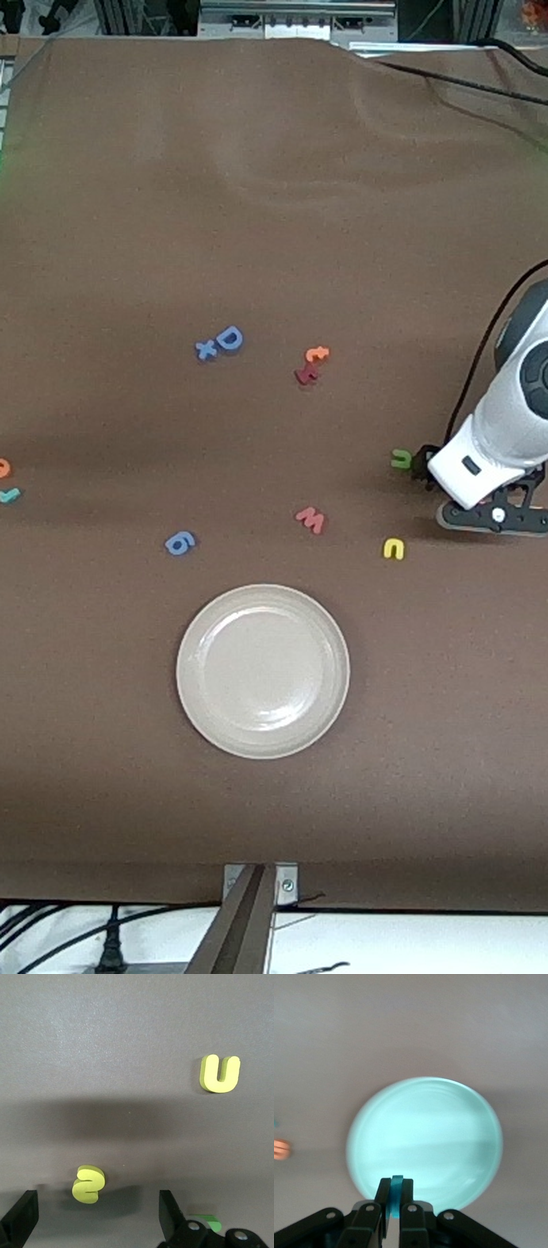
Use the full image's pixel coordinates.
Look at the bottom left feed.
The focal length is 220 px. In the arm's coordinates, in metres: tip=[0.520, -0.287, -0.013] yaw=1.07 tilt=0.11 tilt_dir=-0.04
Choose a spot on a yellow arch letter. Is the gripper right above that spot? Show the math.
Yellow arch letter: pixel (223, 1075)
Spot straight below the gripper: (98, 1196)
Offset right in the image ≈ 0.085 m
Offset up in the image ≈ 0.086 m
Image right, in the arm's axes = (cos(yaw), sin(yaw)) = (cos(1.07), sin(1.07)) = (0.480, 0.877)
Image up, in the arm's axes = (-sin(yaw), cos(yaw)) = (-0.877, 0.480)
Move = offset right × image right + offset up × image up = 0.085 × (0.480, 0.877) + 0.086 × (-0.877, 0.480) = (-0.035, 0.116) m
New position = tip + move = (0.520, -0.287) + (-0.035, 0.116) = (0.485, -0.171) m
Distance to move = √((-0.035)² + 0.116²) = 0.121 m
Lined up (within 0.02 m)? 0.121 ≥ 0.02, so no
